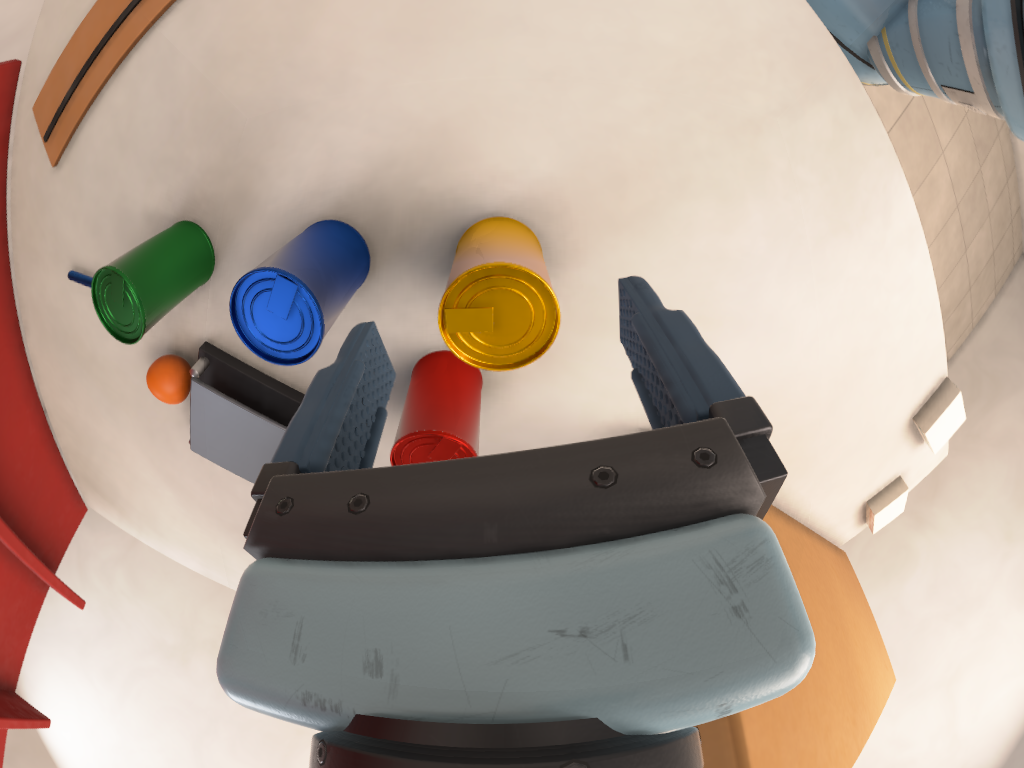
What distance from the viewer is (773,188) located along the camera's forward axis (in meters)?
0.228

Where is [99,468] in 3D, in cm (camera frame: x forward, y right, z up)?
(43.2, -78.2, -16.0)

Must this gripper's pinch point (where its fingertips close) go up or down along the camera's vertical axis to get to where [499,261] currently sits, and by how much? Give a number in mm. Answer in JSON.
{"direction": "up", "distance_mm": 36}

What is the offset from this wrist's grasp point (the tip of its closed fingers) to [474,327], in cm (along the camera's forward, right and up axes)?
(4.4, -1.4, 0.7)

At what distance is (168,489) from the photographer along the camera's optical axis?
0.451 metres

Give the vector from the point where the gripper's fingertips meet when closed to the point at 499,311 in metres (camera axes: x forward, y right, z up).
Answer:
(0.042, -0.001, 0.014)

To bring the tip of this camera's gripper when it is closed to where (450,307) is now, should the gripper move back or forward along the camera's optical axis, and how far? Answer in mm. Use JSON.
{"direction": "forward", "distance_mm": 39}

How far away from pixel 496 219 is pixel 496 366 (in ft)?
0.343

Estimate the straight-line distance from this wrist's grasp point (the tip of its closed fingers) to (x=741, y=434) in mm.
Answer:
101

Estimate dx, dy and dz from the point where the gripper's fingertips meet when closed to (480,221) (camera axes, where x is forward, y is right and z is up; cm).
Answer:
(9.6, -1.6, 8.7)

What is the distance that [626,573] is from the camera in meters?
0.047

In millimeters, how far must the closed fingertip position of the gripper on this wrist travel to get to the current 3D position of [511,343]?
54

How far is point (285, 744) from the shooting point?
1.117 m

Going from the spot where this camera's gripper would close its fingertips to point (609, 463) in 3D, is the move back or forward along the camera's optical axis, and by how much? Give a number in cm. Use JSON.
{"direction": "back", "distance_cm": 8.9}

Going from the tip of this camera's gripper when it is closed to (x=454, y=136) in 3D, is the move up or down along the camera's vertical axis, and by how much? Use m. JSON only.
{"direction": "up", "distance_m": 0.135}

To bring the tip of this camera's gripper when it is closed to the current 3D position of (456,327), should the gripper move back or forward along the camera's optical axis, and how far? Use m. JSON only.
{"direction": "forward", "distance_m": 0.044}

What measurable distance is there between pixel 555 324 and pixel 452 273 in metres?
0.061

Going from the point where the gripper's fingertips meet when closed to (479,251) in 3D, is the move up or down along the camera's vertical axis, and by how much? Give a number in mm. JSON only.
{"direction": "up", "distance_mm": 47}

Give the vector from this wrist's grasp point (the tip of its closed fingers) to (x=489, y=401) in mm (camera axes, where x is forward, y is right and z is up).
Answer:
(197, -15, -38)

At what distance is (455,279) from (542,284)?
4.2cm
